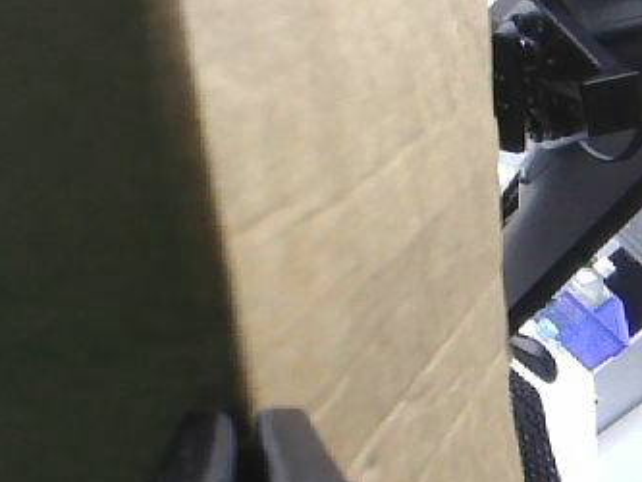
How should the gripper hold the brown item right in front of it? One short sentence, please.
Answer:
Grip the cardboard gently by its edge so it doesn't crease any further.
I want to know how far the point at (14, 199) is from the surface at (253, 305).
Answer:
3.4 cm
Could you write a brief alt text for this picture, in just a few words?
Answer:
Close-up of creased cardboard above a cluttered desk
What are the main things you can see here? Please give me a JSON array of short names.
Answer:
["brown cardboard", "dark gripper fingertips", "black mechanical equipment", "computer mouse", "keyboard", "blue-purple container"]
